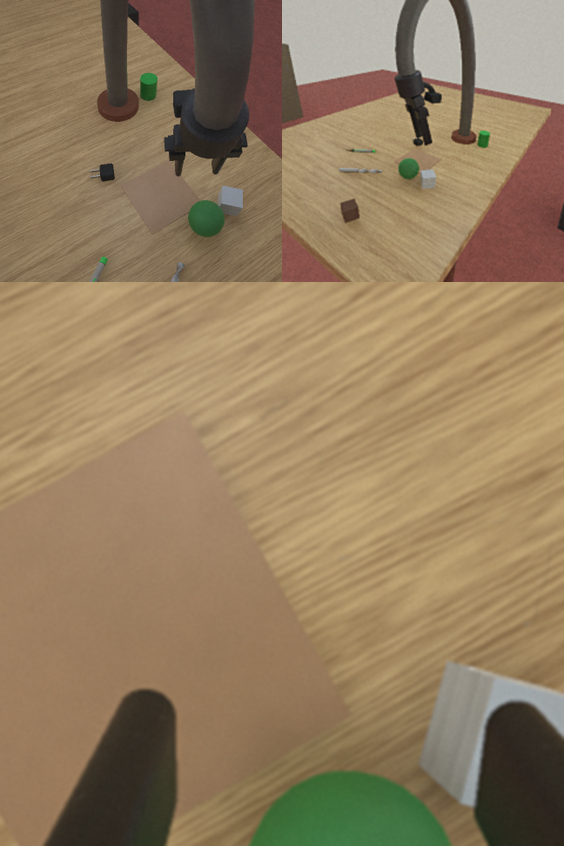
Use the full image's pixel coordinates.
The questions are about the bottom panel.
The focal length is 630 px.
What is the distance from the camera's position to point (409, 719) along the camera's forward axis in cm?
19.6

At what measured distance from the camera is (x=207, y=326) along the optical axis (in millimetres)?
192

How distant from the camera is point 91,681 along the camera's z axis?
183 mm

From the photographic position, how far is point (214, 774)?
18.7cm

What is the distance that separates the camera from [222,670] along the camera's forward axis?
0.188 meters
